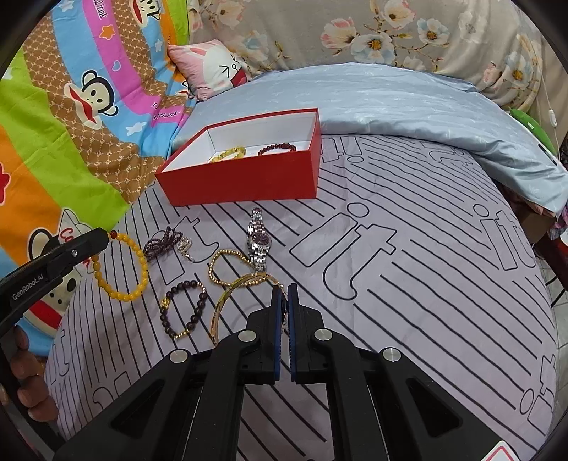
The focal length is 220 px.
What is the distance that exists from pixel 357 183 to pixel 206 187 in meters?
0.20

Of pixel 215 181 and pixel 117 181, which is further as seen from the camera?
pixel 117 181

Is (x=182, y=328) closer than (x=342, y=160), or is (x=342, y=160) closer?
(x=182, y=328)

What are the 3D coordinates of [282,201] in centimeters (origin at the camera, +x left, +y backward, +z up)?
(0.4, -27.3, 4.6)

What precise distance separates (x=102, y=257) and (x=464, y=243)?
1.667ft

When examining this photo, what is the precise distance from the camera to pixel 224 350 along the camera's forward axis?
0.222 ft

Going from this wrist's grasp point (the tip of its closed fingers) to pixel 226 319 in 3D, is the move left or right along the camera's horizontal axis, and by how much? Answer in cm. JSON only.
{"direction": "left", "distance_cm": 5.4}

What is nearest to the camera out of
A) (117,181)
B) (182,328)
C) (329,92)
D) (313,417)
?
(313,417)

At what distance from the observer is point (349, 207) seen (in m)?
0.25

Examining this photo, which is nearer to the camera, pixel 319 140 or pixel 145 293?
pixel 145 293

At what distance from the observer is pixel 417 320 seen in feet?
0.49

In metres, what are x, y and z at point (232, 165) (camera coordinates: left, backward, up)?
(0.062, -0.244, 0.087)

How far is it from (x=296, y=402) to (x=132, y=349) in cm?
17.6

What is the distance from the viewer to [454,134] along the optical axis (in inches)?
11.84

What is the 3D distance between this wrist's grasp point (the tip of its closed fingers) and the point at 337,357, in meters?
0.07

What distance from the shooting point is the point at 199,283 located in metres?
0.21

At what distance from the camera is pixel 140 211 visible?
332 mm

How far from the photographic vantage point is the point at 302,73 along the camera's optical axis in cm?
80.6

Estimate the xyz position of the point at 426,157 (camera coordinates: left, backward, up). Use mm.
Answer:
(-235, -293, 135)

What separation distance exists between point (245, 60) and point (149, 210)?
106.9cm

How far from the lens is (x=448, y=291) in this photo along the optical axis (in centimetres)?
15.4

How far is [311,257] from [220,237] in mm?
112

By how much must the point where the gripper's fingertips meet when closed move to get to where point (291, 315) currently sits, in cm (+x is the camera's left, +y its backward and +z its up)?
(-0.2, 3.5, 0.2)

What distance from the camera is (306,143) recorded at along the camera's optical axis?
0.38m

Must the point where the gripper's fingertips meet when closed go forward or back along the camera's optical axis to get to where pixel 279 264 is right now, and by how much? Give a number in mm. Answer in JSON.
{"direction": "forward", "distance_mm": 85}

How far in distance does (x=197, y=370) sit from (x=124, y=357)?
0.20 meters

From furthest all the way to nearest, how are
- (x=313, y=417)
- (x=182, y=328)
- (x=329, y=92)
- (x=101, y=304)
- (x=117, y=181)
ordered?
(x=329, y=92) → (x=117, y=181) → (x=101, y=304) → (x=182, y=328) → (x=313, y=417)
